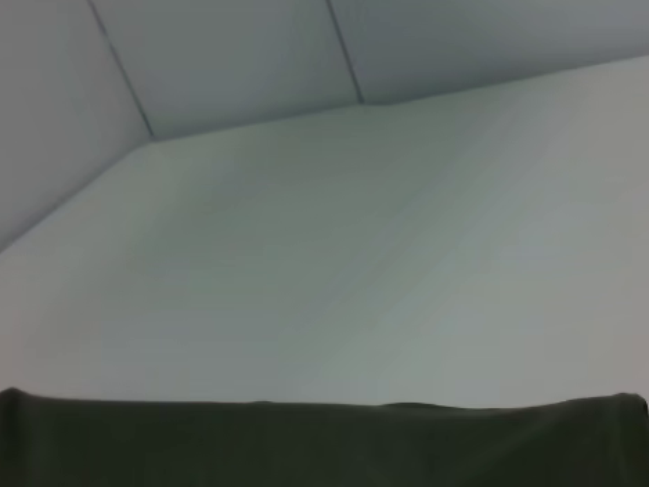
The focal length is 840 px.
which farther the spot at pixel (224, 363) or the spot at pixel (635, 446) - the spot at pixel (224, 363)
estimated 3D distance, the spot at pixel (39, 93) to the spot at pixel (233, 125) - 0.270 m
the spot at pixel (307, 270) camera depth - 0.715 m
